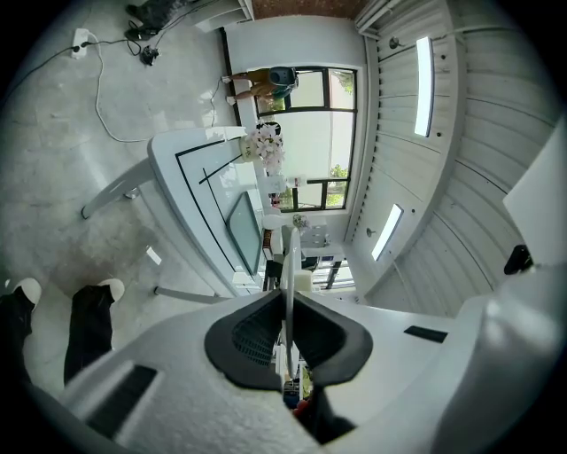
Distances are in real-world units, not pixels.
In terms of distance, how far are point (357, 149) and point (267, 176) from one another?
219.6 centimetres

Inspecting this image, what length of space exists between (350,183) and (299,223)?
125.83 inches

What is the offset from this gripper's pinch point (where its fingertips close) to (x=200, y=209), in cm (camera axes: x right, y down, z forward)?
(-20.2, -8.8, 17.4)

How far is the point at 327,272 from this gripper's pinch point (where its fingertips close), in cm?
639.8

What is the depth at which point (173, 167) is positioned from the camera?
0.197 metres

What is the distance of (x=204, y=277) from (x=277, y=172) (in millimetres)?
3134

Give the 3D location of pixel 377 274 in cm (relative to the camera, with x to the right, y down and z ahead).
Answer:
(218.3, 116.2, 262.2)

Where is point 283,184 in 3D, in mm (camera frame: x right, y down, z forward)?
(8, -830, 2738)

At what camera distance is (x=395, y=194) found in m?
1.990

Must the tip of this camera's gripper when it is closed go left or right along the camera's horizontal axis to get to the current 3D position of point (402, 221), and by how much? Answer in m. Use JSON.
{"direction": "right", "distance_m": 2.035}

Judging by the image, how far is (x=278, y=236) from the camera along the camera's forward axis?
88.5 centimetres

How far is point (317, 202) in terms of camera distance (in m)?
3.821

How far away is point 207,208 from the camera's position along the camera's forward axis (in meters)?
0.312

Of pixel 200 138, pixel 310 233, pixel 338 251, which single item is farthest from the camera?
pixel 338 251

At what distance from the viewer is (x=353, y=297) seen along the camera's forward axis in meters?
5.699

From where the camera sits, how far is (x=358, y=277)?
3.301m

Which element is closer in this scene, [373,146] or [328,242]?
[373,146]

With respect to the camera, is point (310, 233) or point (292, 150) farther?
point (310, 233)

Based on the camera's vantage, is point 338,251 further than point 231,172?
Yes

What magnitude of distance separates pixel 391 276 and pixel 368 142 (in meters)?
2.835

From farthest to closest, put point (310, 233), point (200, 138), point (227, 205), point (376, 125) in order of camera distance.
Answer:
point (310, 233) → point (376, 125) → point (227, 205) → point (200, 138)

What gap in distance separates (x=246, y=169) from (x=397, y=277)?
2.982 metres

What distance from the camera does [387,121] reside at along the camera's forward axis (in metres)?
1.742

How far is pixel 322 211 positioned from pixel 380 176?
1842mm

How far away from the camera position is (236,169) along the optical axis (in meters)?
0.493

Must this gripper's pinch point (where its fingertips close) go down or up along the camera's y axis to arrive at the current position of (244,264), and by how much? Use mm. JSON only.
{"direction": "down", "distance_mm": 111}

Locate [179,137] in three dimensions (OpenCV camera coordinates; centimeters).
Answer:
(-21.0, -17.5, 20.1)
